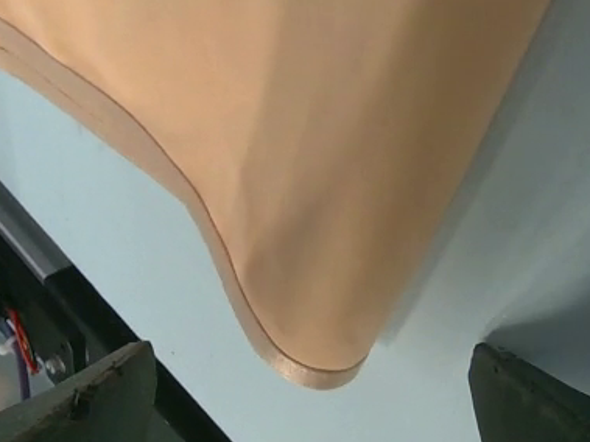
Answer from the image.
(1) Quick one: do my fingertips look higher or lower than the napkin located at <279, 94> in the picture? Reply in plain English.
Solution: In the picture, the fingertips appear lower than the napkin located at <279, 94>.
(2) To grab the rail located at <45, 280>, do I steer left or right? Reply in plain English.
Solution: It's left for the rail located at <45, 280>.
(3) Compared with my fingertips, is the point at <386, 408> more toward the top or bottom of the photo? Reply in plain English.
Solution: The point at <386, 408> is nearer the bottom of the photo than the fingertips.
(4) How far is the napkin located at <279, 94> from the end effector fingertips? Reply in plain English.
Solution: Estimated at 6.4 centimetres.
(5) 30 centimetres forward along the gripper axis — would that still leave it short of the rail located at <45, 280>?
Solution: no
